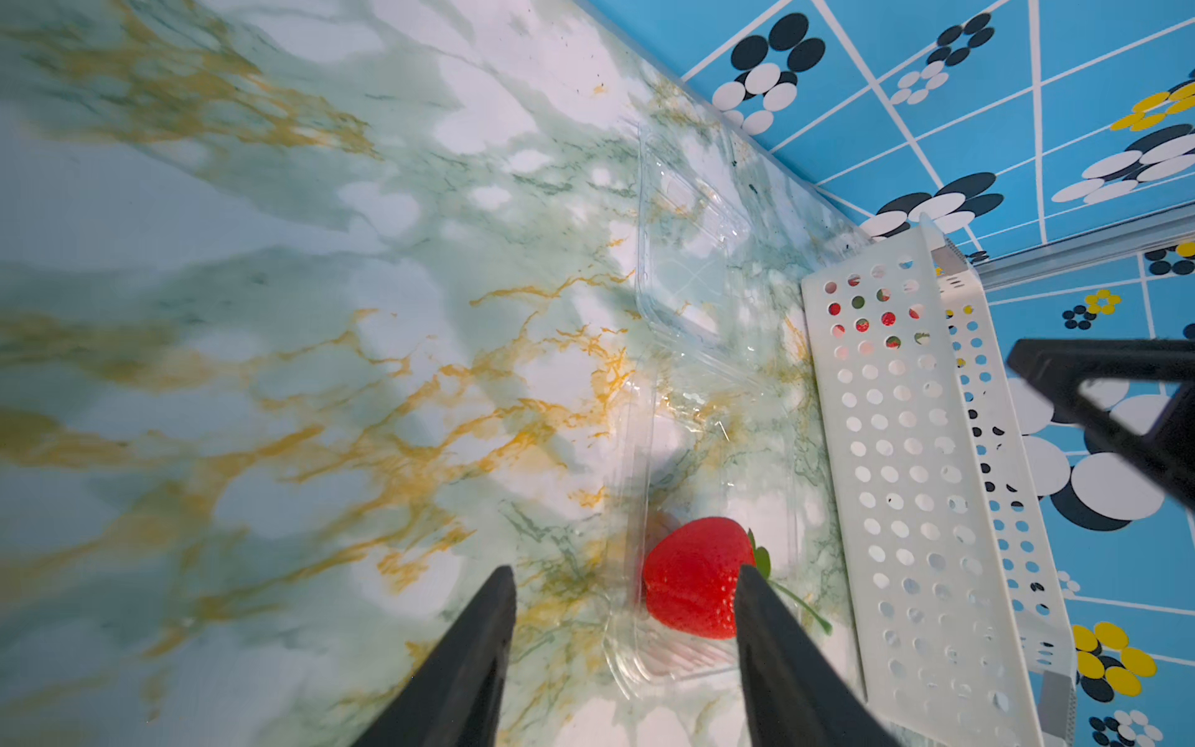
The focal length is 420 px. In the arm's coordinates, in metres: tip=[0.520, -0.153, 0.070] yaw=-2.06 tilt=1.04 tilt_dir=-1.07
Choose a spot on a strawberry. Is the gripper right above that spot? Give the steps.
Strawberry: pixel (694, 561)
Going straight down, the gripper lands at: (508, 566)
Error right in the picture ≈ 0.066 m
Error up in the picture ≈ -0.002 m
Picture right, in the arm's axes = (cos(yaw), sin(yaw)) = (cos(-2.06), sin(-2.06)) = (-0.470, -0.883)
Picture up, in the arm's axes = (-sin(yaw), cos(yaw)) = (0.883, -0.470)
Move = error right × picture right + error up × picture up = 0.066 × (-0.470, -0.883) + (-0.002) × (0.883, -0.470) = (-0.033, -0.057) m
New position = tip + move = (0.520, -0.153) + (-0.033, -0.057) = (0.487, -0.210) m
Distance to move = √((-0.033)² + (-0.057)²) = 0.066 m
Lined up (within 0.02 m)? 0.066 ≥ 0.02, so no
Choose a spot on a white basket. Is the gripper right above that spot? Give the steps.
White basket: pixel (940, 642)
Going straight down, the gripper lands at: (508, 566)
Error right in the picture ≈ 0.239 m
Error up in the picture ≈ -0.051 m
Picture right, in the arm's axes = (cos(yaw), sin(yaw)) = (cos(-2.06), sin(-2.06)) = (-0.470, -0.883)
Picture up, in the arm's axes = (-sin(yaw), cos(yaw)) = (0.883, -0.470)
Move = error right × picture right + error up × picture up = 0.239 × (-0.470, -0.883) + (-0.051) × (0.883, -0.470) = (-0.157, -0.187) m
New position = tip + move = (0.520, -0.153) + (-0.157, -0.187) = (0.363, -0.340) m
Distance to move = √((-0.157)² + (-0.187)²) = 0.244 m
Lined up (within 0.02 m)? 0.244 ≥ 0.02, so no
